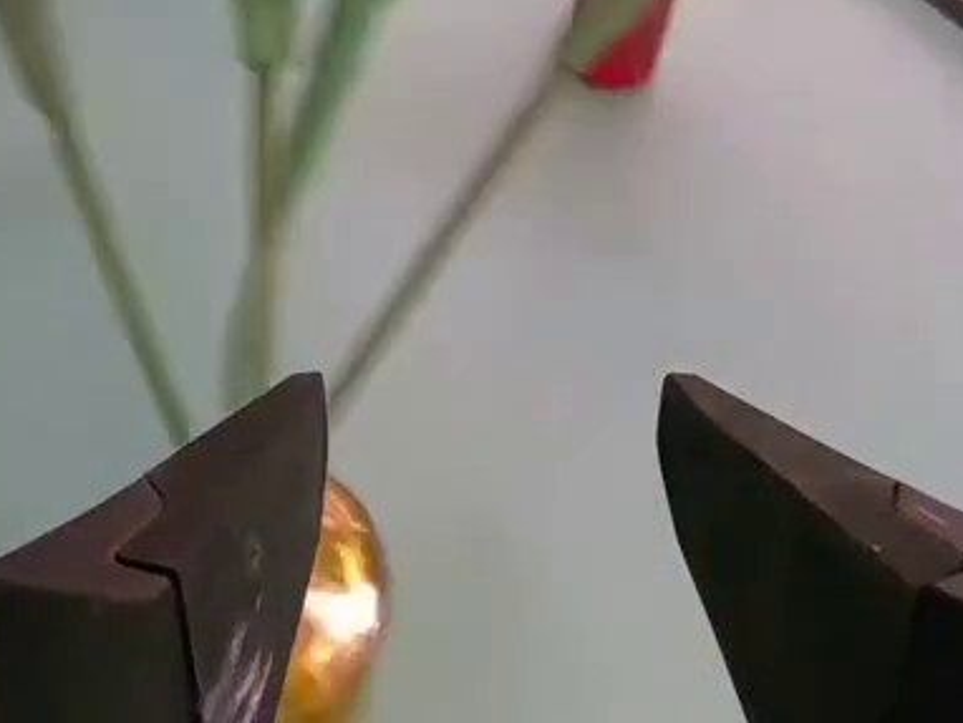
Prompt: Please indicate whether the yellow vase at (356, 638) is to the right or left of the gripper jaws in the image.
Response: left

Prompt: in the photo, which way should the gripper shift sideways to get out of the way of the thin stem at (134, 316)?
Response: right

Prompt: to bring the yellow vase at (356, 638) to the thin stem at (134, 316), closer to camera or farther from camera?
Response: farther

Prompt: The gripper should line up with the yellow vase at (356, 638). Does that mean moving down or up in the image?
Response: down

Prompt: For reaching the thin stem at (134, 316), does the yellow vase at (356, 638) go up or down in the picture?
Response: up

